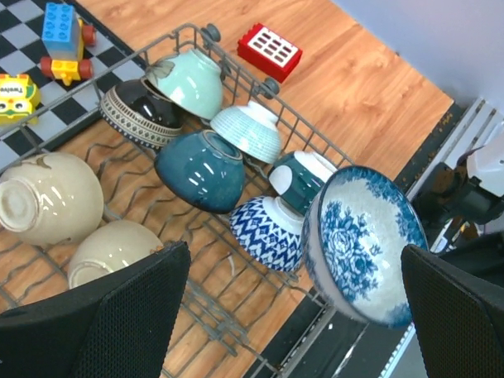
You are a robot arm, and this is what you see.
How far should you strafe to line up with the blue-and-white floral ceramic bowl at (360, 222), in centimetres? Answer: right by 5.4
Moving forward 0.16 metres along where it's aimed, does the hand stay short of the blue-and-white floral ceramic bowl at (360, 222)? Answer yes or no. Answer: no
